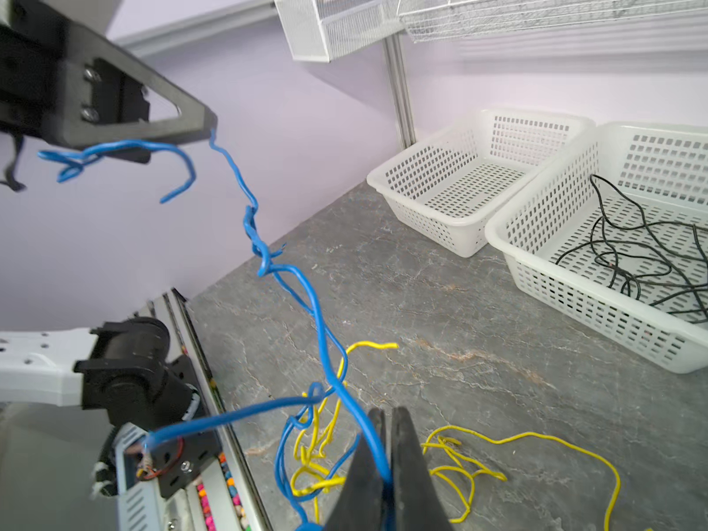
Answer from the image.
For this image, determine the depth of the surface at (500, 53). Answer: 571 millimetres
If you measured straight from the surface at (297, 305) to the surface at (690, 306) with a ruler, what would you get? Answer: 542 millimetres
Looking at this photo, what's the depth of the surface at (297, 305)? Answer: 540 millimetres
What's the camera depth reading for the surface at (481, 83)? Answer: 636 millimetres
What's the distance to the surface at (642, 262) from the camera position? Answer: 364 millimetres
How far do you reckon the surface at (500, 53) is from the surface at (677, 209)? Answer: 420 millimetres
distance camera the surface at (628, 383) Answer: 288 millimetres
